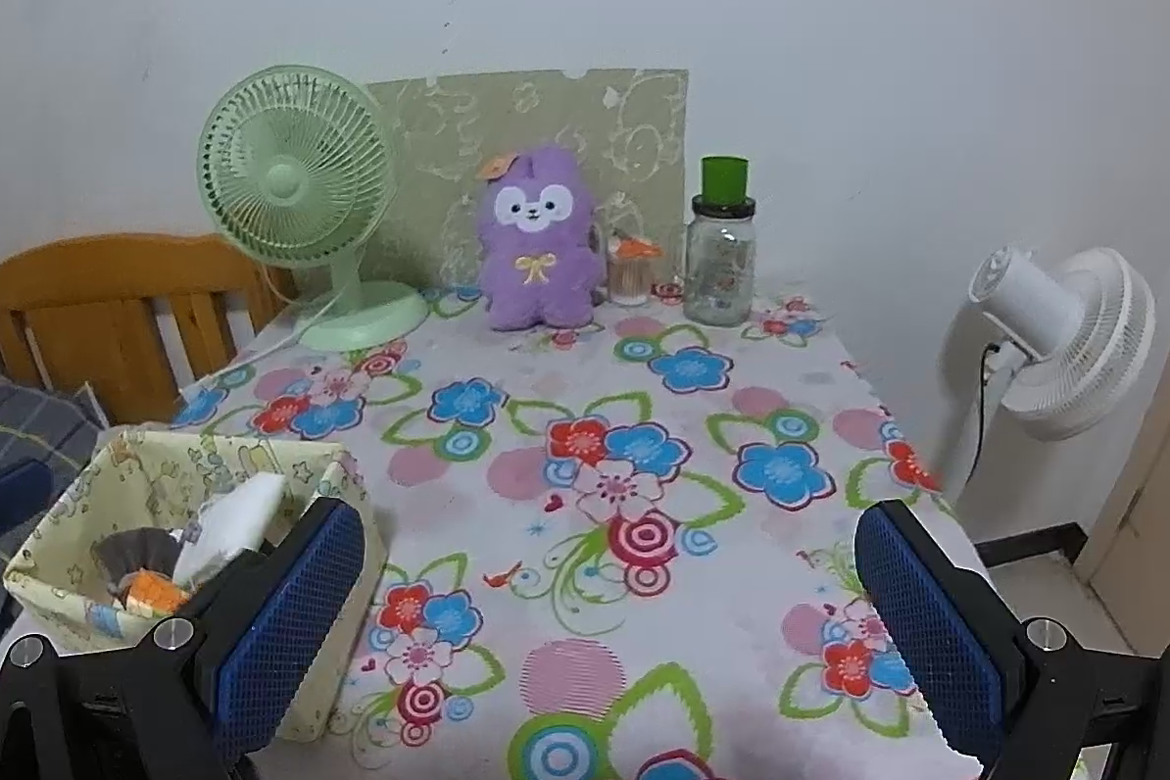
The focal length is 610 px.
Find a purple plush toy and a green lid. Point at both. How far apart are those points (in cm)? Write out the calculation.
Purple plush toy: at (535, 241), depth ≈ 66.2 cm
Green lid: at (724, 181), depth ≈ 62.0 cm
Offset in the image plane ≈ 21.2 cm
Depth offset = 66.2 - 62.0 = 4.2 cm
Distance = sqrt(offset in the image plane^2 + depth offset^2) = sqrt(21.2^2 + 4.2^2) = 21.6 cm
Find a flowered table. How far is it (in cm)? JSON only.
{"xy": [612, 496], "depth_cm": 43.1}
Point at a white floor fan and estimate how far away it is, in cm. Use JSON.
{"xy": [1052, 337], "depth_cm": 64.1}
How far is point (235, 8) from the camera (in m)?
0.617
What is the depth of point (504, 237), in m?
0.669
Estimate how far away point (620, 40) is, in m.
0.672
